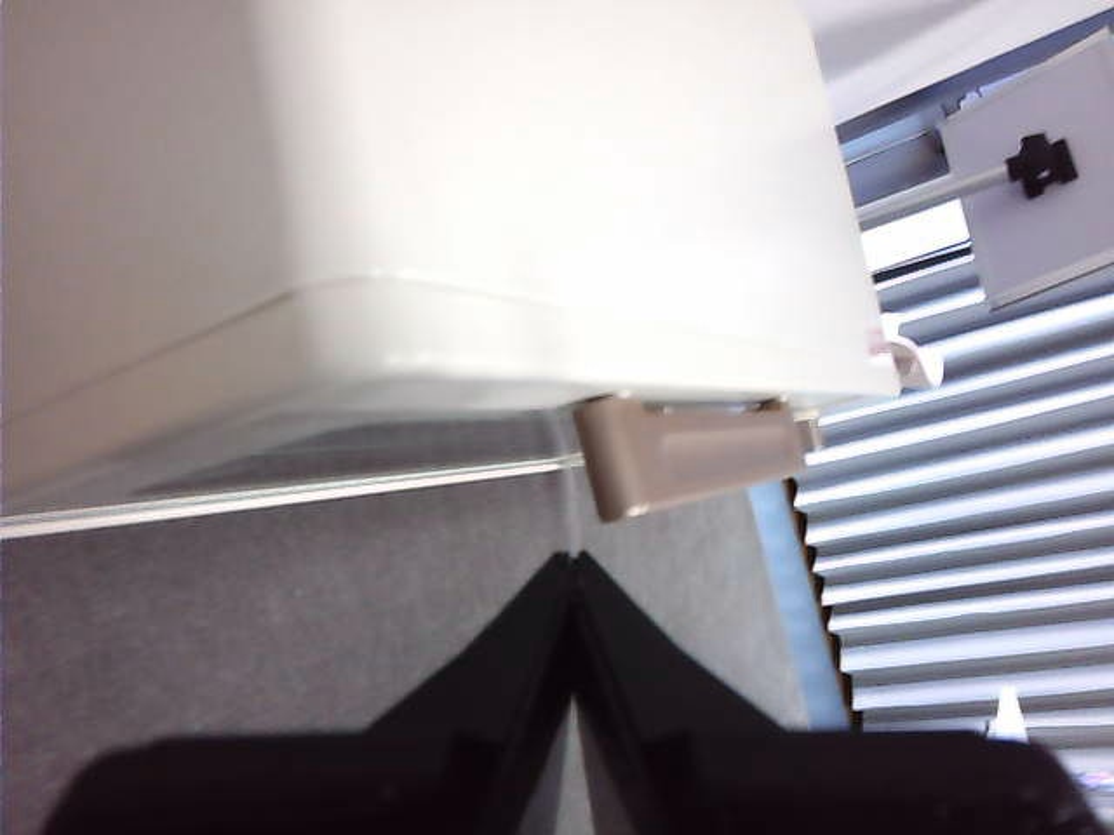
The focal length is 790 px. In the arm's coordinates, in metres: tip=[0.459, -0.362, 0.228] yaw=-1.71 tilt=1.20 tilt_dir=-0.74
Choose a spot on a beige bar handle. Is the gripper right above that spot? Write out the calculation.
Beige bar handle: pixel (688, 458)
Spot straight below the gripper: (6, 726)
Error right in the picture ~ 0.056 m
Error up in the picture ~ 0.051 m
Picture right, in the arm's axes = (cos(yaw), sin(yaw)) = (cos(-1.71), sin(-1.71)) = (-0.139, -0.990)
Picture up, in the arm's axes = (-sin(yaw), cos(yaw)) = (0.990, -0.139)
Move = error right * picture right + error up * picture up = 0.056 * (-0.139, -0.990) + 0.051 * (0.990, -0.139) = (0.043, -0.063) m
Goal = tip + move = (0.459, -0.362) + (0.043, -0.063) = (0.502, -0.425) m
Distance to move = sqrt(0.043**2 + (-0.063)**2) = 0.076 m
Lined up (within 0.02 m)? 0.076 >= 0.02, so no
